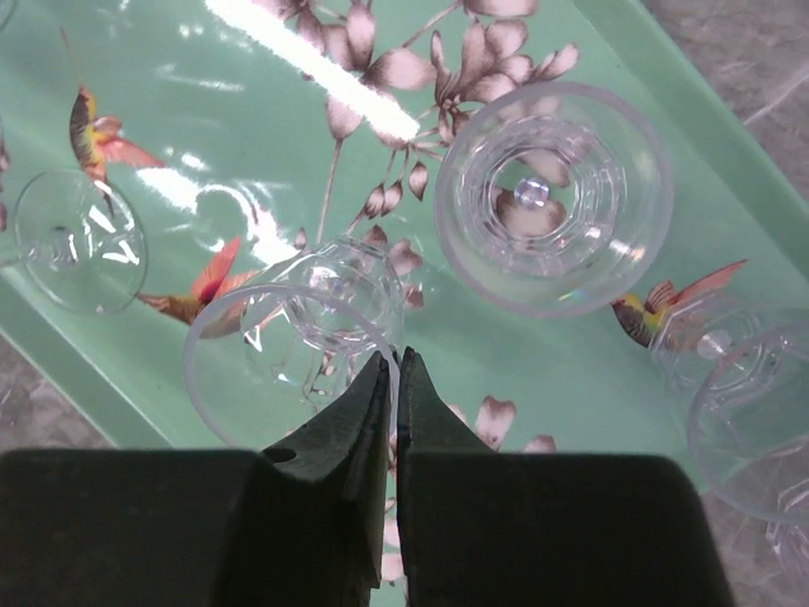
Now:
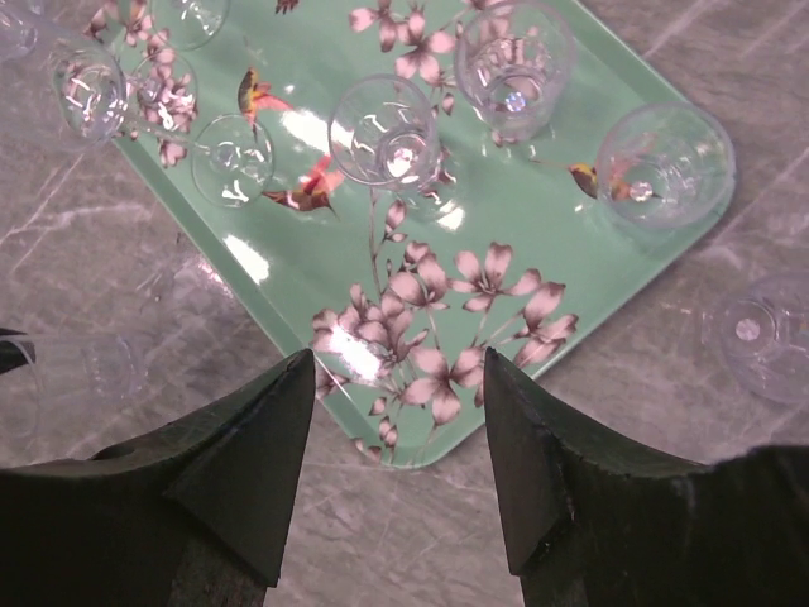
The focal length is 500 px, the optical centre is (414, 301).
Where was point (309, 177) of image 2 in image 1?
[205, 278]
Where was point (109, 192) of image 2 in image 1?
out of view
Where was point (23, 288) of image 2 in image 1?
out of view
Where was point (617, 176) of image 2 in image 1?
[683, 318]
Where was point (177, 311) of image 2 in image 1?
[45, 440]
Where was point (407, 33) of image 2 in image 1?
[345, 47]
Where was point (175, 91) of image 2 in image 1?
out of view
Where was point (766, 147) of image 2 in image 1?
out of view
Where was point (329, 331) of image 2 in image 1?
hidden
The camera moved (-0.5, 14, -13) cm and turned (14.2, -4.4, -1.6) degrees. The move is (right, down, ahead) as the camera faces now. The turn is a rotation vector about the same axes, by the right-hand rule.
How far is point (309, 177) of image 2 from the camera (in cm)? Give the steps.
In image 1: (205, 278)
Lens distortion: small
Without the rotation = (205, 278) rotated by (-14.2, 4.4, 1.6) degrees = (245, 397)
Disparity in y = 397 - 177 = 220 px
Pixels from centre = 397 - 301 = 96 px
Depth = (focal length * move down - pixels from centre * move ahead) / disparity = (500 * 14 - 96 * (-13)) / 220 = (7000 - (-1248)) / 220 = 8248 / 220 = 37.5 cm
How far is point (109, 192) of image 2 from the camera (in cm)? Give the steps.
In image 1: out of view, so can't triangulate
Depth: about 42.7 cm
